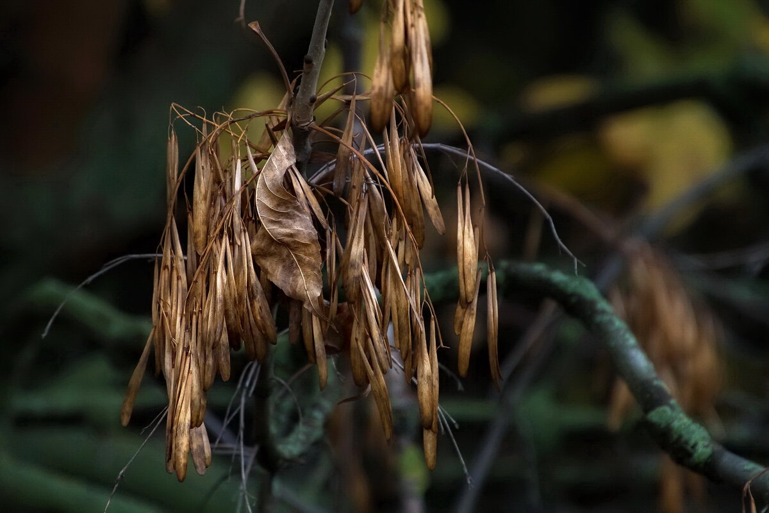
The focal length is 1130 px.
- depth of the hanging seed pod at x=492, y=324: 0.337 metres
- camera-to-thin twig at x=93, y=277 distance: 0.377 metres
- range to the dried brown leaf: 0.315 metres
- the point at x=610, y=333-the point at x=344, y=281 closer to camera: The point at x=344, y=281
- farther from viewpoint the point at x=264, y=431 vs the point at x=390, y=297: The point at x=264, y=431
